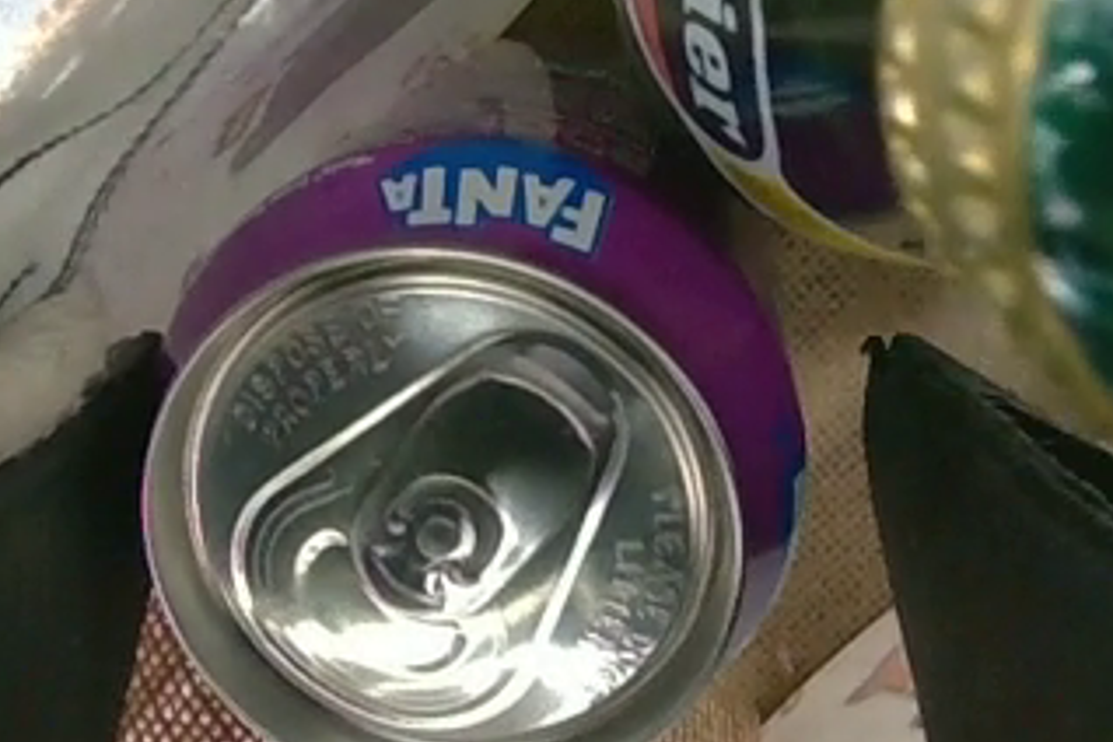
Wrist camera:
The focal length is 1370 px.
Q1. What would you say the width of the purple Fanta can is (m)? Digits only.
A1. 0.058

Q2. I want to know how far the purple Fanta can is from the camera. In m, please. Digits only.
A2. 0.114

